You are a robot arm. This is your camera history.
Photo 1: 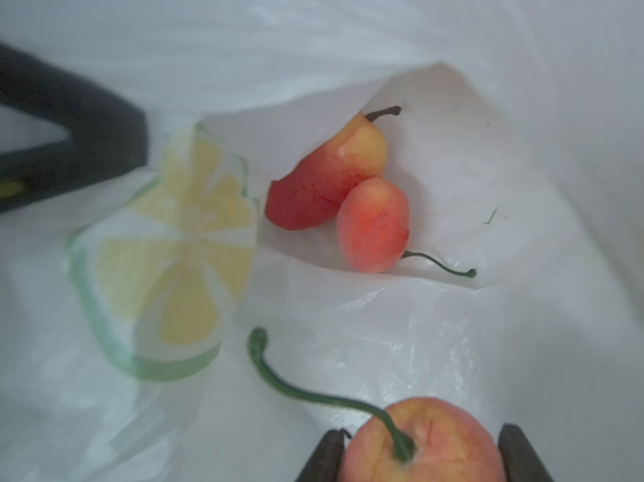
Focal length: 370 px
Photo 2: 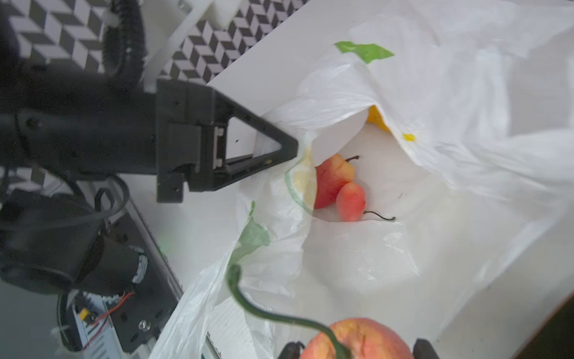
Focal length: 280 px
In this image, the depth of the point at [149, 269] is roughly 15.2 in.
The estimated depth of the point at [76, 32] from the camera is 20.2 in.
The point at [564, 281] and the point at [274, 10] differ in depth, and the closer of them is the point at [564, 281].
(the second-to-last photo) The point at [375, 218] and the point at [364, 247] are 0.6 in apart.
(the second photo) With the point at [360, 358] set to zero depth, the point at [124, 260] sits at 12.0 in.
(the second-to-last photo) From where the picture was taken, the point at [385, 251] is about 7.3 in away.
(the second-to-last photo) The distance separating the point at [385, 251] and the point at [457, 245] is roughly 1.5 in.
